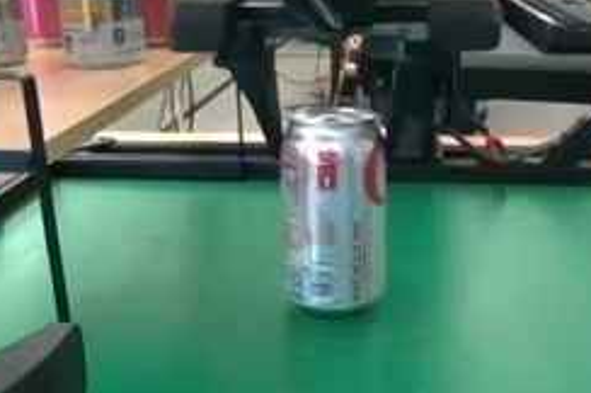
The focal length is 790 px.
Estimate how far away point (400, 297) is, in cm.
52.3
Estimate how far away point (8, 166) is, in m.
0.356
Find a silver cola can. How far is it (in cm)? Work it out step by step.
Position in the image: (333, 144)
Endpoints: (333, 107), (333, 314)
Apparent size = 314 - 107 = 207 px
True size ≈ 12.7 cm
Distance = focal length * true size / apparent size = 790 * 12.7 / 207 = 48.5 cm
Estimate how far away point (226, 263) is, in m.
0.584
